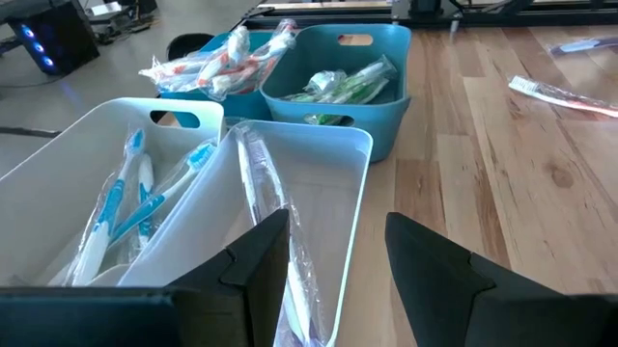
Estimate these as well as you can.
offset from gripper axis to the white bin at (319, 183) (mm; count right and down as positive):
[-3, 57]
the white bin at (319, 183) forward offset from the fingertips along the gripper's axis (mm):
191
